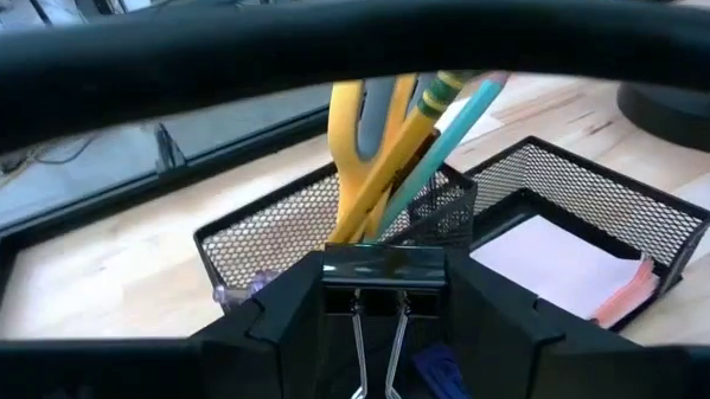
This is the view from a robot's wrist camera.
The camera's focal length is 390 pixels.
Which is at a greater distance from the camera, the spot at pixel (512,343) or the spot at pixel (14,246)?
the spot at pixel (14,246)

Give me the range from the camera to the yellow pencil.
10.0 centimeters

Between the spot at pixel (695,256) and the spot at pixel (445,306), how far is it?
21.6 centimeters

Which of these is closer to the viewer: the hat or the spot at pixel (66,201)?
not in view

